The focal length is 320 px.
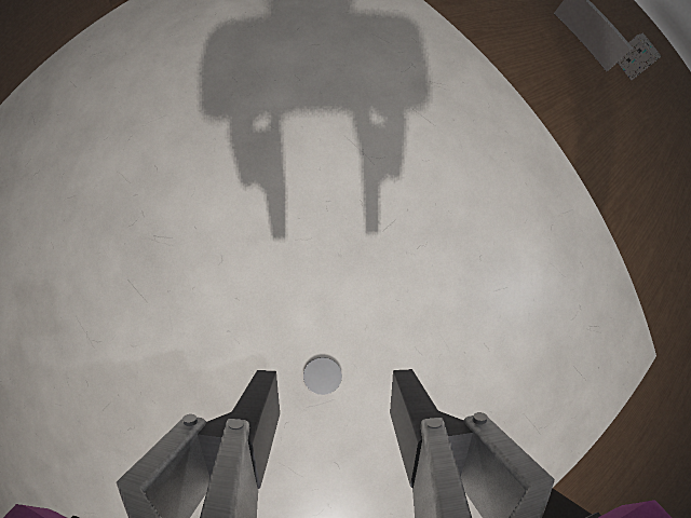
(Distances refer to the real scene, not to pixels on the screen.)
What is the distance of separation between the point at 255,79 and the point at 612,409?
17.49 inches

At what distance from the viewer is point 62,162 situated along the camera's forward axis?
0.667ft

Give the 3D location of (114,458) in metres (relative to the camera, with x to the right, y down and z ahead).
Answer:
(-0.180, 0.158, 0.171)

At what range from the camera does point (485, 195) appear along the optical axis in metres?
0.228

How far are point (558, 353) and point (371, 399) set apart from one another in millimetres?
158

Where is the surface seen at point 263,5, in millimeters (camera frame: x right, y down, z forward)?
(-79, -254, 244)

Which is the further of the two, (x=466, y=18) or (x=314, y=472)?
(x=466, y=18)

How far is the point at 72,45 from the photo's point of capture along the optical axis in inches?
8.83

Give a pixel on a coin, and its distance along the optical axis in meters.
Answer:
(322, 376), 0.196 meters

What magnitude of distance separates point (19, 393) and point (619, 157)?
199.1 cm

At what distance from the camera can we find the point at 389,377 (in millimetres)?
201

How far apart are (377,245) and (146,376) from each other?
189mm

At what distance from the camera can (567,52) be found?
3.928ft

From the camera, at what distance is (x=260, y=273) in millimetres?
205

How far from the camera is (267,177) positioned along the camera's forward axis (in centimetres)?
21.5

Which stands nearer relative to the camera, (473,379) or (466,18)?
(473,379)

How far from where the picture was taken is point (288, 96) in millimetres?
227

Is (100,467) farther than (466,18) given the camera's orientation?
No
